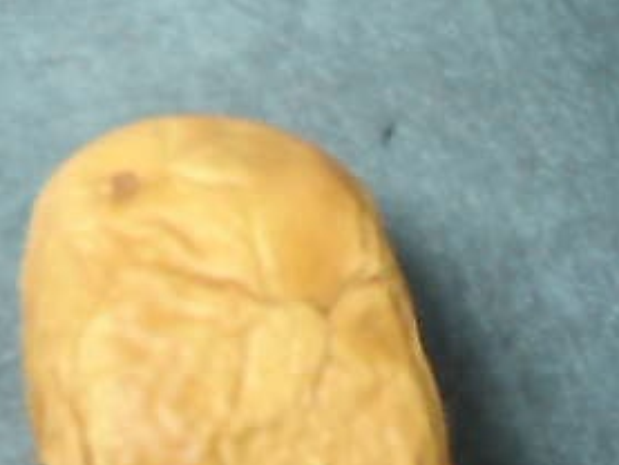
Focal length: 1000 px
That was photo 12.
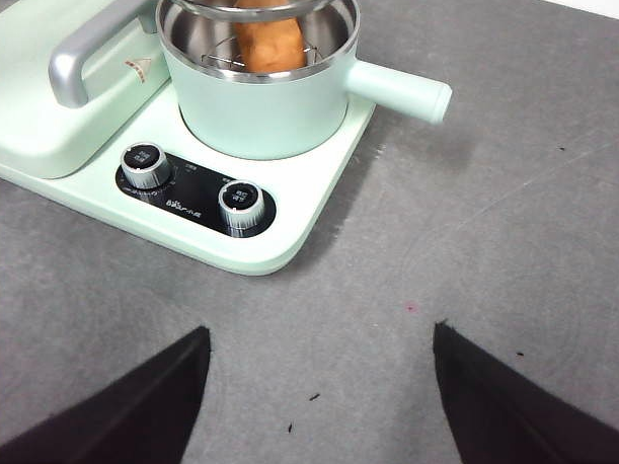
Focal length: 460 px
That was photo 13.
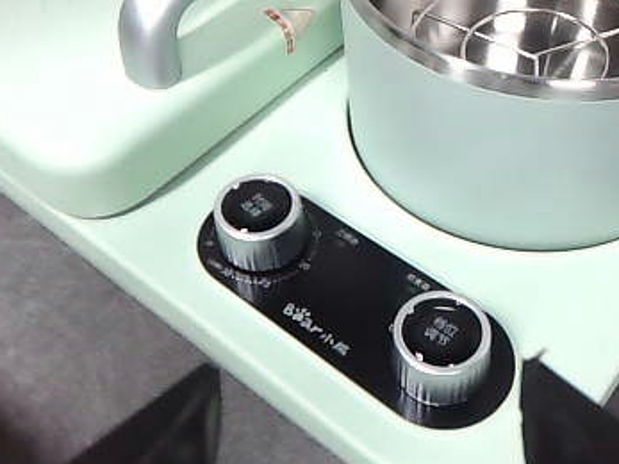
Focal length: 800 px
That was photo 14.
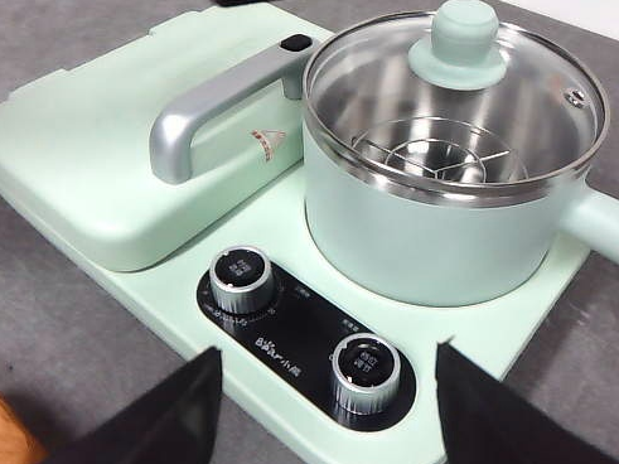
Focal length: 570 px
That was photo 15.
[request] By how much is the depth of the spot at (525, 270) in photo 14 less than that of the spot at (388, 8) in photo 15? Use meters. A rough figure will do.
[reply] 0.36 m
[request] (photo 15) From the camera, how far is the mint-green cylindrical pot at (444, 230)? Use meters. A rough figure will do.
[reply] 0.27 m
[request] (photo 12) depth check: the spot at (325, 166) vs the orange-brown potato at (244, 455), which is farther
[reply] the spot at (325, 166)
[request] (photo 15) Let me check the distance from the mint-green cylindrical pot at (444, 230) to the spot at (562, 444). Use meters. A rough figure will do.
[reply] 0.19 m
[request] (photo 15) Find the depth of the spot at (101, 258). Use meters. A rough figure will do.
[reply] 0.32 m
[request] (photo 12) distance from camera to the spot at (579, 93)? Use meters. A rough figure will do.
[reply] 0.17 m
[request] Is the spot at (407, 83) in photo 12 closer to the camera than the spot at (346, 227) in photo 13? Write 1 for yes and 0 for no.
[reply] 1
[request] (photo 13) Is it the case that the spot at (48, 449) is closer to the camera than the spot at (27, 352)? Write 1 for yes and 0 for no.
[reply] 1
